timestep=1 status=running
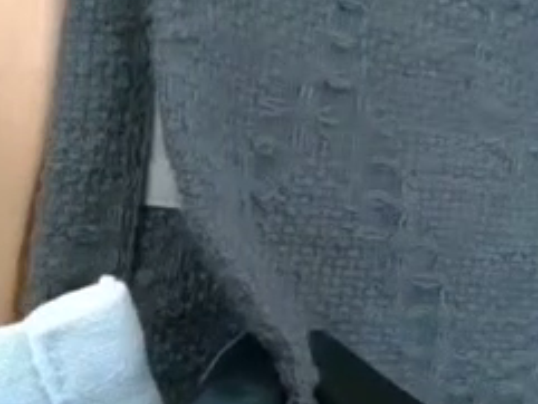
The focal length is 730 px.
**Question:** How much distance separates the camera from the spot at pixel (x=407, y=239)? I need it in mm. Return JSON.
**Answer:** {"estimate_mm": 126}

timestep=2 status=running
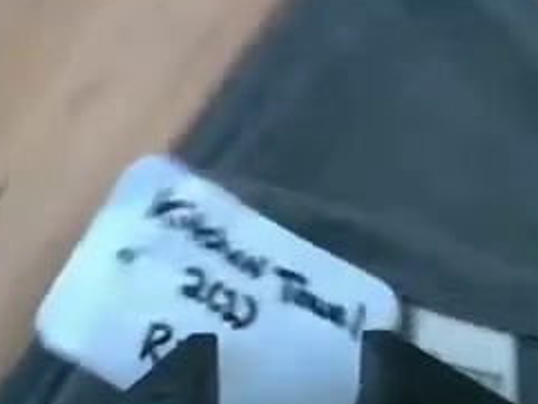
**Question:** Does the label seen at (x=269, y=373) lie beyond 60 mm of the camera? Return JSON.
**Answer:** {"estimate": true}

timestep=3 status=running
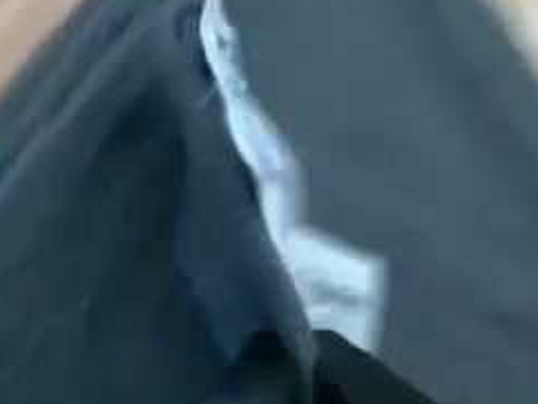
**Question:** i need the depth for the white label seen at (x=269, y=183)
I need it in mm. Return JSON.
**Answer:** {"estimate_mm": 153}

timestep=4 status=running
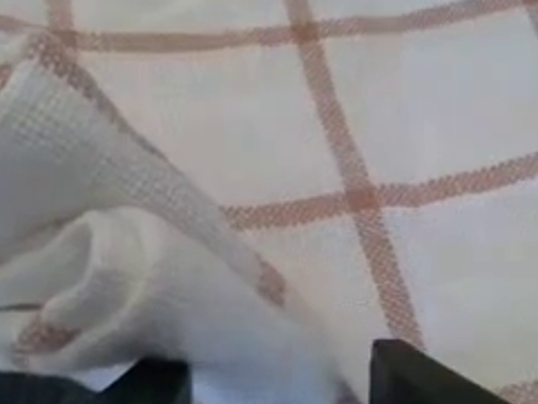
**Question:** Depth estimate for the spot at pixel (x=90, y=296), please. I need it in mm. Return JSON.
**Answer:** {"estimate_mm": 92}

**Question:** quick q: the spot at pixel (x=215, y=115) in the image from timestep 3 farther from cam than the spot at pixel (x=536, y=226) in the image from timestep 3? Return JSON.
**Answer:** {"estimate": false}

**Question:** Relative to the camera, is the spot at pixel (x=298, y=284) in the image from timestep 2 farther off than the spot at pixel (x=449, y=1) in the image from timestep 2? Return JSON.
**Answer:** {"estimate": false}

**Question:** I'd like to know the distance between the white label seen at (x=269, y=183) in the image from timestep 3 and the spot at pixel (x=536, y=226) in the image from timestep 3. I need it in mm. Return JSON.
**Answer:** {"estimate_mm": 94}

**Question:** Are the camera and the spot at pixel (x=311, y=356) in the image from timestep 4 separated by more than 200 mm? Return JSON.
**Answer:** {"estimate": false}

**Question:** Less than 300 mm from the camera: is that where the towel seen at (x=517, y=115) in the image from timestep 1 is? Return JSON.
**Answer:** {"estimate": true}

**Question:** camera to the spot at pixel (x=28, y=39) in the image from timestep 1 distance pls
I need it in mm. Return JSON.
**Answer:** {"estimate_mm": 105}

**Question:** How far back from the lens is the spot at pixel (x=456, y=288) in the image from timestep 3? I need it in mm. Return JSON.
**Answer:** {"estimate_mm": 183}

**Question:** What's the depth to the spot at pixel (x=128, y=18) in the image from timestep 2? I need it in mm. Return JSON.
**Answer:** {"estimate_mm": 148}

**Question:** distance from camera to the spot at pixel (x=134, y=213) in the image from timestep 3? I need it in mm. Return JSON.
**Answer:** {"estimate_mm": 137}

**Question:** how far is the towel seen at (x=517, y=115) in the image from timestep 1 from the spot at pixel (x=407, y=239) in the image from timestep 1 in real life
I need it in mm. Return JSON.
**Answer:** {"estimate_mm": 32}

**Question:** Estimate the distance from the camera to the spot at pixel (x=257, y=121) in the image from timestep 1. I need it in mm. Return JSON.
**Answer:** {"estimate_mm": 118}

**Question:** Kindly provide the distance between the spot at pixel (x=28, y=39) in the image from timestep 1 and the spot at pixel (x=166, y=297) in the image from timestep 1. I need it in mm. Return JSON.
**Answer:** {"estimate_mm": 44}

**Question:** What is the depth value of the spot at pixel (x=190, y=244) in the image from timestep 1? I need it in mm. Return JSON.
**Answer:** {"estimate_mm": 111}

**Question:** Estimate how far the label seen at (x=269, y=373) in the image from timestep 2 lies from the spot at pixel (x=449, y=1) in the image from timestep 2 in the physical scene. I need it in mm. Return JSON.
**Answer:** {"estimate_mm": 105}

